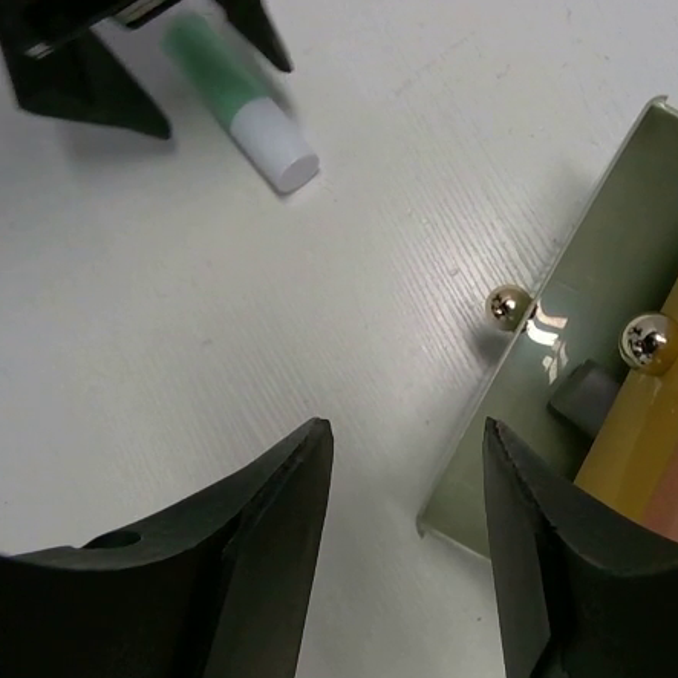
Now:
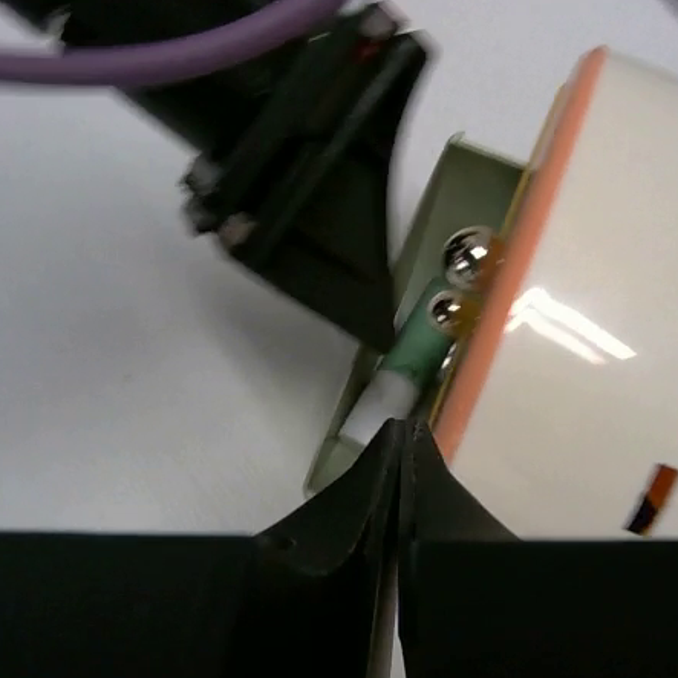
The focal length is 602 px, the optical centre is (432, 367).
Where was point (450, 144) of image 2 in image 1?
[651, 107]
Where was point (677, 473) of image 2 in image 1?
out of view
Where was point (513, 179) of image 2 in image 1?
out of view
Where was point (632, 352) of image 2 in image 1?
out of view
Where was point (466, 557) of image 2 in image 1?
on the gripper
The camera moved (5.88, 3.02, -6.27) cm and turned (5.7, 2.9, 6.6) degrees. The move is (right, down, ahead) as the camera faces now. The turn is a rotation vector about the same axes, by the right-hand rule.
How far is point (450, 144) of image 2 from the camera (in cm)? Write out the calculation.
In image 1: (651, 107)
Lens distortion: small
With the camera's turn undone = (651, 107) rotated by (-5.7, -2.9, -6.6) degrees = (583, 158)
Disparity in x = 583 - 450 = 133 px
Pixels from centre = 583 - 432 = 151 px
Depth = (focal length · move right - pixels from centre · move ahead) / disparity = (602 · 5.88 - 151 · (-6.27)) / 133 = (3539.76 - (-946.77)) / 133 = 4486.53 / 133 = 33.7 cm
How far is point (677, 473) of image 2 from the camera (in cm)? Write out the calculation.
In image 1: out of view, so can't triangulate
Estimated depth ≈ 16.4 cm
